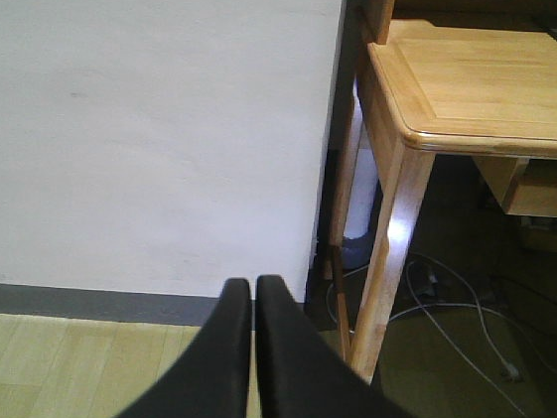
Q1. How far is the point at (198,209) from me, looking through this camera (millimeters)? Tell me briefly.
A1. About 1017 millimetres from the camera.

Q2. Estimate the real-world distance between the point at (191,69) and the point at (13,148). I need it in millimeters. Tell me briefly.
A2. 394 millimetres or so.

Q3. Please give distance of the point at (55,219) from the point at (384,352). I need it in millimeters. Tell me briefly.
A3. About 824 millimetres, straight-line.

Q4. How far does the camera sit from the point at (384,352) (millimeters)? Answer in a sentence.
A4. The camera is 1230 millimetres from the point at (384,352).

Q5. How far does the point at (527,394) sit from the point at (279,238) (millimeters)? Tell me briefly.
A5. Approximately 670 millimetres.

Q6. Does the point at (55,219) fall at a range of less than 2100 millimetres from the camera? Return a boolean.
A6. true

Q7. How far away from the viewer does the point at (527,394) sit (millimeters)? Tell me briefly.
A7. Looks like 1171 millimetres.

